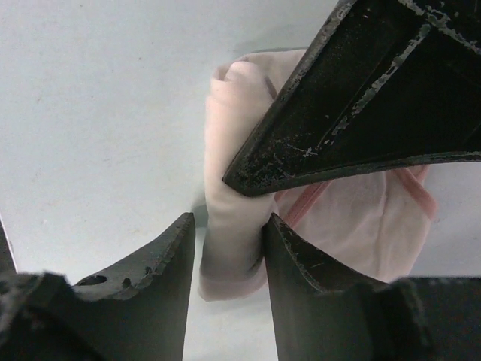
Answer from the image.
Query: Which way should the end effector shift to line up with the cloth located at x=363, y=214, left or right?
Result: Right, as far as I can tell.
